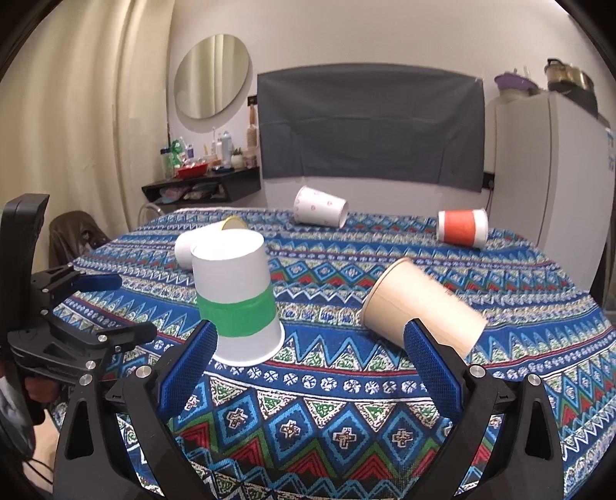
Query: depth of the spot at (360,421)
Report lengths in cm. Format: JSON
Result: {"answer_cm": 12.1}
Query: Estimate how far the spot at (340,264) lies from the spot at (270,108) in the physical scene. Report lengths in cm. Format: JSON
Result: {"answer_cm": 107.2}
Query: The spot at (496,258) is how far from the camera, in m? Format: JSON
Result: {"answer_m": 0.311}
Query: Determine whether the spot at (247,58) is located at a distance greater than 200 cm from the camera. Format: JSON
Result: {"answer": false}
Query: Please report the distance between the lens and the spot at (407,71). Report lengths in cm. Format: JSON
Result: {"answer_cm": 77.0}
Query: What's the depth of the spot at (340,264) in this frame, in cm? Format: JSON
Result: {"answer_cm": 31.4}
